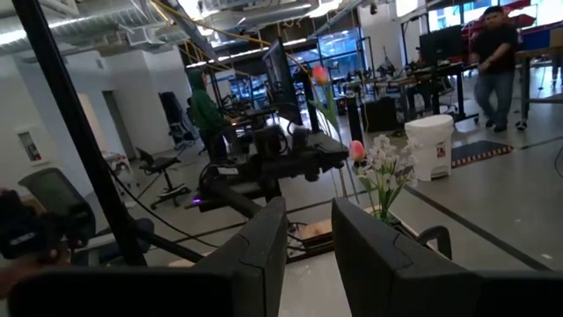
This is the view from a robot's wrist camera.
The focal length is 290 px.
Prompt: What's the depth of pixel column 283, row 303 in this frame (feet)?
Response: 2.2 feet

Prompt: Tell me the distance from the camera to pixel column 317, row 281. Measure in feet.
Response: 2.4 feet

Prompt: does pixel column 234, row 18 sit further than 40 feet away from the lens
Write 1 for yes and 0 for no.
Response: 0

Prompt: Let me know the depth of pixel column 429, row 213. Measure in feet.
Response: 8.1 feet

Prompt: Pixel column 415, row 195 farther than pixel column 325, row 232 by (feet)?
Response: 6.2 feet

